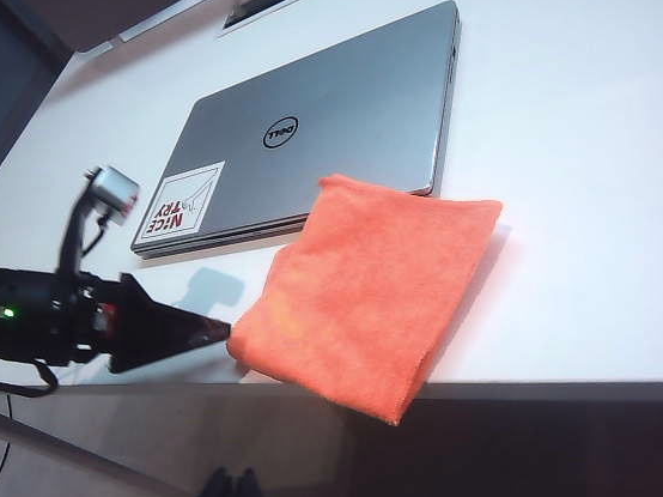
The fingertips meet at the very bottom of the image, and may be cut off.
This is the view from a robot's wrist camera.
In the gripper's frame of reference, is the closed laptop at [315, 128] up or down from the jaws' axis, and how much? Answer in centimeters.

down by 6.1 centimeters

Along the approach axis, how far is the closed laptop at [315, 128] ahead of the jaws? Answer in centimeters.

44.0 centimeters

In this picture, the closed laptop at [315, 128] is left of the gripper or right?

right

